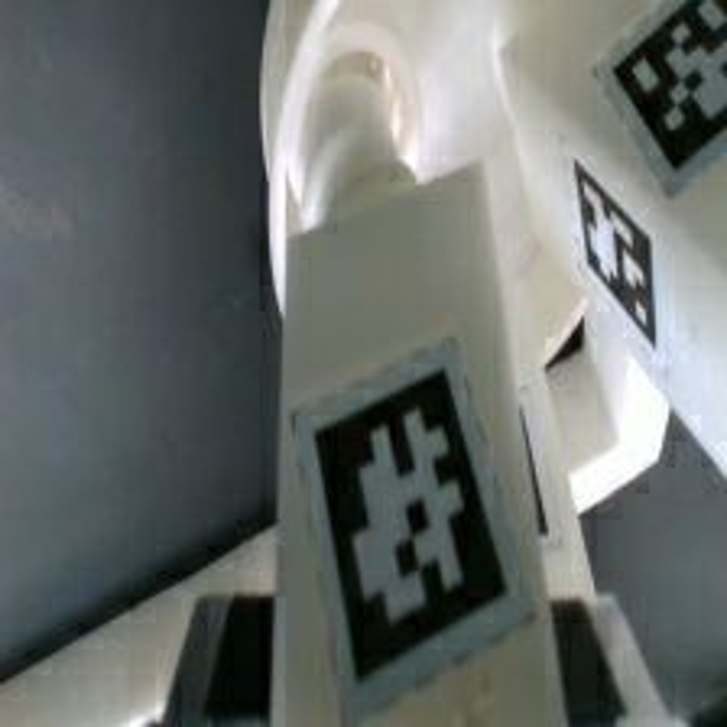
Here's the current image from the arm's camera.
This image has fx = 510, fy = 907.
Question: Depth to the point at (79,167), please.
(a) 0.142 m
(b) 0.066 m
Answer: (a) 0.142 m

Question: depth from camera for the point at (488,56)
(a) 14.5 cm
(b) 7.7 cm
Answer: (a) 14.5 cm

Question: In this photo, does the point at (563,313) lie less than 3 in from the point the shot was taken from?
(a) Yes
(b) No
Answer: (b) No

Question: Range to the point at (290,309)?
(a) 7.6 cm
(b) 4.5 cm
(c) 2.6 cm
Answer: (a) 7.6 cm

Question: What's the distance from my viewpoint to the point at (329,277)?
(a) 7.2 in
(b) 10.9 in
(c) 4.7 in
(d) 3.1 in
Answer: (d) 3.1 in

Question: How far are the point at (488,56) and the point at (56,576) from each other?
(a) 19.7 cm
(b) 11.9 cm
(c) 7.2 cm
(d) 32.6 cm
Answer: (a) 19.7 cm

